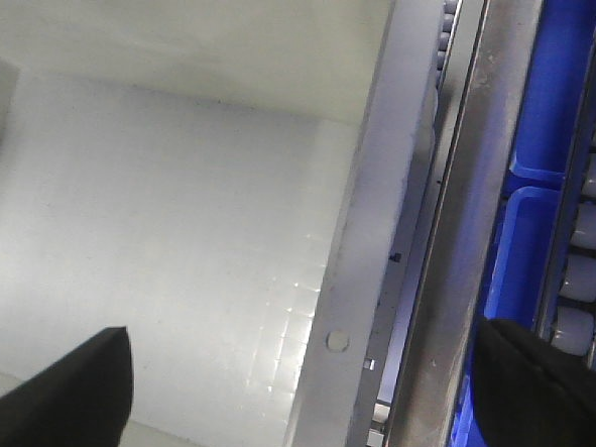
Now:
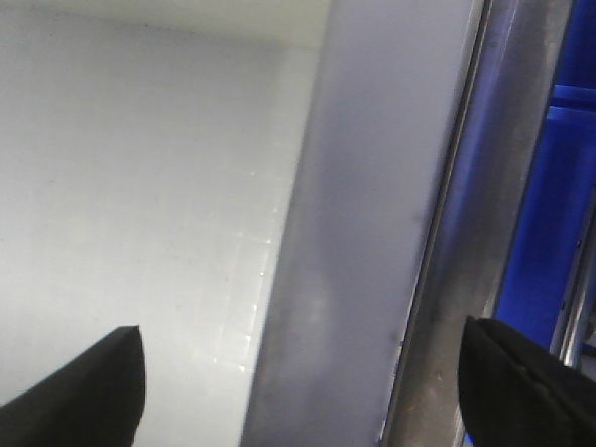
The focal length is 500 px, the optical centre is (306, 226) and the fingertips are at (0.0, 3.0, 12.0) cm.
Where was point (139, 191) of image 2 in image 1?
[203, 225]
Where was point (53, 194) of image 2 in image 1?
[135, 225]
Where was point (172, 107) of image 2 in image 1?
[235, 163]
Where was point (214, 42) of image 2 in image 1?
[269, 116]
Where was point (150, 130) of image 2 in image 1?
[217, 180]
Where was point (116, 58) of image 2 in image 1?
[194, 125]
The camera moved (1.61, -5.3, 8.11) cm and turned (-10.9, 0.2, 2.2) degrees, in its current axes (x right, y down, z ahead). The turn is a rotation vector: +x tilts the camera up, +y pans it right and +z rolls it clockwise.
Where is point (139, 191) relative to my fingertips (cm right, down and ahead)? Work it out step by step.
Same point in image 1: (203, 225)
Lens distortion: small
Without the rotation = (203, 225) rotated by (10.9, -0.2, -2.2) degrees = (197, 133)
Parallax in x = 197 − 139 = 58 px
Pixels from centre = 197 − 306 = -109 px
Depth = (focal length × move right − pixels from centre × move ahead) ÷ parallax = (500 × 1.61 − (-109) × 8.11) ÷ 58 = (805 − (-883.99)) ÷ 58 = 1688.99 ÷ 58 = 29.1 cm
Right of the camera = (x − centre x) × depth ÷ focal length = (139 − 306) × 29.1 ÷ 500 = -9.7 cm
Down from the camera = (y − centre y) × depth ÷ focal length = (191 − 226) × 29.1 ÷ 500 = -2.0 cm
Offset = (right, down, depth) − fingertips = (-9.7, -2.0, 29.1) − (0.0, 3.0, 12.0) = (-9.7, -5.0, 17.1) cm
Would closing now pinch that exact spot? no
